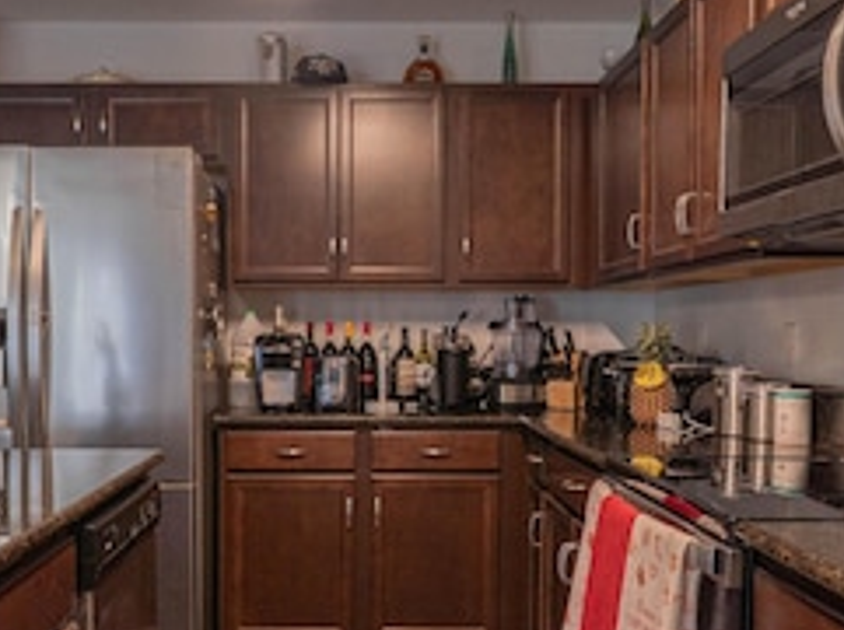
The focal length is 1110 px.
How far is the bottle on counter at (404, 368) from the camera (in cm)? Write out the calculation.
Endpoints: (403, 324), (402, 412)
Actual size ≈ 34.4 cm
Size in pixels = √((403 - 402)² + (412 - 324)²) = 88 px
Depth = focal length × actual size / size in pixels = 1110 × 34.4 / 88 = 433.9 cm
